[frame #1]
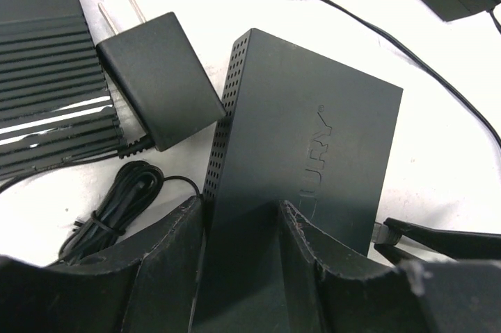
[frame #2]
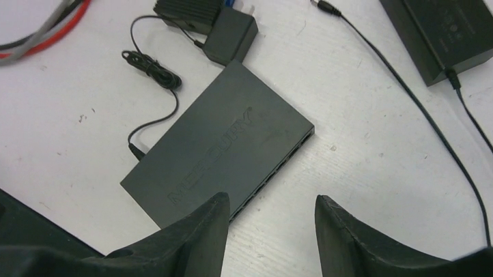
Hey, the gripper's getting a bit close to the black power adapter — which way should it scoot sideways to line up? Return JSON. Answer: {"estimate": "right"}
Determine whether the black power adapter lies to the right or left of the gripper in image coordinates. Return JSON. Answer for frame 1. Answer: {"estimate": "left"}
